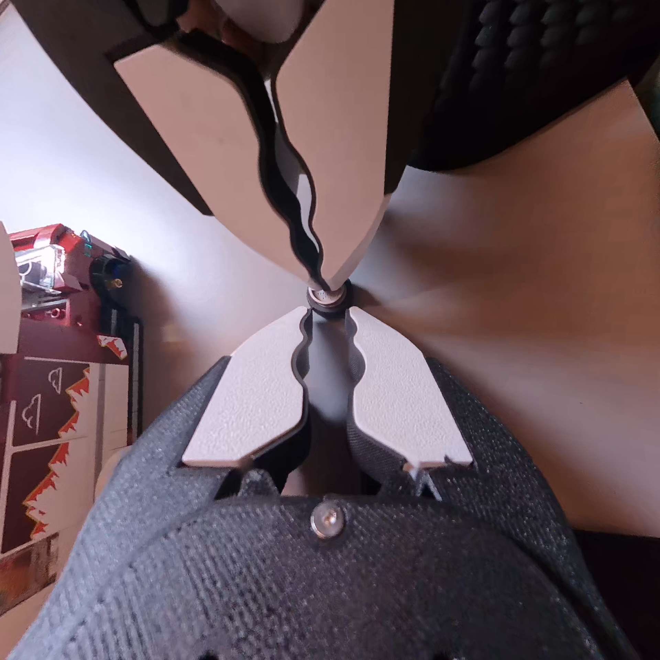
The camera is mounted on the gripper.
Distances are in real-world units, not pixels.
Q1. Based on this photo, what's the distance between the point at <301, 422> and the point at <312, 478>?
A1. 78 mm.

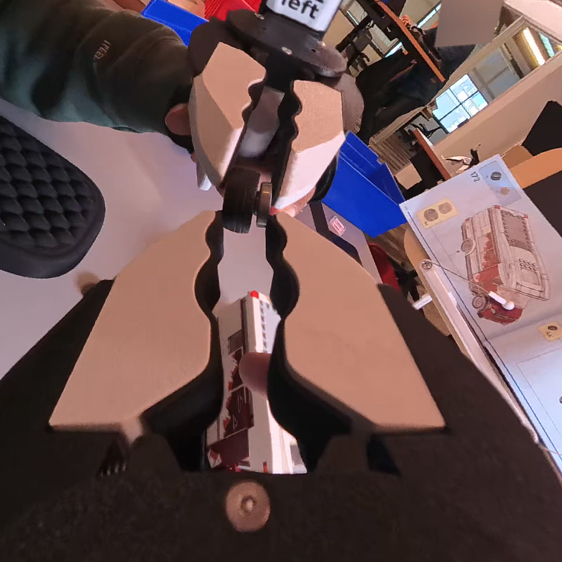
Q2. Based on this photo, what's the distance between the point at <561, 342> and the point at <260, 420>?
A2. 317 mm.

